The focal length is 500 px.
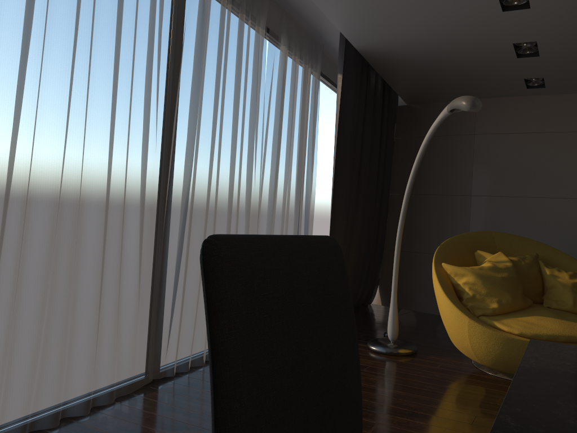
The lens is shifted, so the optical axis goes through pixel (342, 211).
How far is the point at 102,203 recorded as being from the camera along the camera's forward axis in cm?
236

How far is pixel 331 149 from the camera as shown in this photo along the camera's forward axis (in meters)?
5.44

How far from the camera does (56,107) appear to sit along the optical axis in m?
2.12

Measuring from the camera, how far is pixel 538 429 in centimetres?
59

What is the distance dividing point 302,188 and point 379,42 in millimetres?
1442

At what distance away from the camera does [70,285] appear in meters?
2.23

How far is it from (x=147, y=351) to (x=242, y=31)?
2.17m

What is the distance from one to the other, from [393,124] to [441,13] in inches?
96.4

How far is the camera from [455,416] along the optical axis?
104 inches

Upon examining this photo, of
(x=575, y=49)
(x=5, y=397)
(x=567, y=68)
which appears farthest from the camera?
(x=567, y=68)

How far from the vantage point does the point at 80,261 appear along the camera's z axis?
7.65ft

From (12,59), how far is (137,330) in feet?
4.65

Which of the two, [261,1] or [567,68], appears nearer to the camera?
[261,1]

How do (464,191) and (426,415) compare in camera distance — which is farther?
(464,191)

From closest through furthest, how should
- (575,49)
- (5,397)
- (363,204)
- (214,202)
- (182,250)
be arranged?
(5,397), (182,250), (214,202), (575,49), (363,204)

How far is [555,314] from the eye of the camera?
345 centimetres

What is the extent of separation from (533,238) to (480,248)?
4.91 feet

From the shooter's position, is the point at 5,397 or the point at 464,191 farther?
the point at 464,191

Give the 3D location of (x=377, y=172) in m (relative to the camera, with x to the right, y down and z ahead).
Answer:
(0.38, -0.43, 5.44)

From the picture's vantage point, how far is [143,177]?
259 centimetres

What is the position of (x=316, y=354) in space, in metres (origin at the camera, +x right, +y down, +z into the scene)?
(-0.04, 0.21, 0.74)

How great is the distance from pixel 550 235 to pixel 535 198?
16.9 inches

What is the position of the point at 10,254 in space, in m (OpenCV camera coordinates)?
(-1.33, 0.17, 1.98)
